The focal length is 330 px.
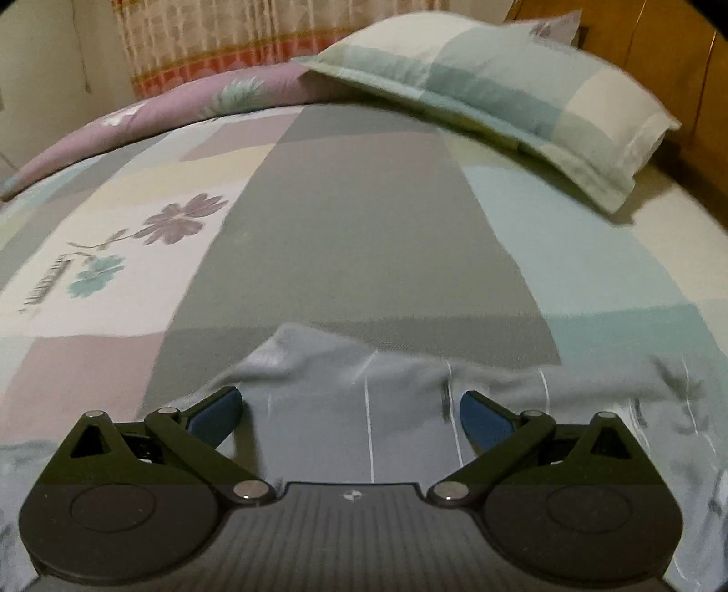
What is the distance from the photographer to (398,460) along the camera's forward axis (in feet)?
0.444

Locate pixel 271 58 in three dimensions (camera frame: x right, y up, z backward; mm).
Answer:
(-529, 1674, -1733)

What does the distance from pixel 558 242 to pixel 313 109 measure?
566 mm

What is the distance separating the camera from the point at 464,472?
0.207 feet

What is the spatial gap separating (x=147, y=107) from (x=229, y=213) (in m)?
0.720

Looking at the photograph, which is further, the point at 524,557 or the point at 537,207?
the point at 537,207

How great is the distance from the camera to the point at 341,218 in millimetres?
278

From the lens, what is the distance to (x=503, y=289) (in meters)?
0.206

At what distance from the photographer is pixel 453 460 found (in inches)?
5.20

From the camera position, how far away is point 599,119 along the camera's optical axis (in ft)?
0.829

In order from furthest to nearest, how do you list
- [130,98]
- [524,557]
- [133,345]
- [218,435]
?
[130,98] > [133,345] > [218,435] > [524,557]

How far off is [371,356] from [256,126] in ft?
1.858

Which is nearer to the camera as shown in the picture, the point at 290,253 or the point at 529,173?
the point at 290,253

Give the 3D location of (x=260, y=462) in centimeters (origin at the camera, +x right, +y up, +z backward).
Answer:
(-4.0, -6.6, -13.4)

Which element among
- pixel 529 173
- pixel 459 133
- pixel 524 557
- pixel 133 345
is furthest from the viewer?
pixel 459 133

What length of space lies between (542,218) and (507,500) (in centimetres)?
28.7

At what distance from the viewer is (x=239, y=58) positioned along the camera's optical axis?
5.605ft

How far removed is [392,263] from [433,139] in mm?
291

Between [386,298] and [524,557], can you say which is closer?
[524,557]

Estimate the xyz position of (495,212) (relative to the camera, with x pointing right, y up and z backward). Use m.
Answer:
(0.129, 0.089, -0.275)

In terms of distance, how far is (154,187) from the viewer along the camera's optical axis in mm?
401

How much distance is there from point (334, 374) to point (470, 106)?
42.7 centimetres

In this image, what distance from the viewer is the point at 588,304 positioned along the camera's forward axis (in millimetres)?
189
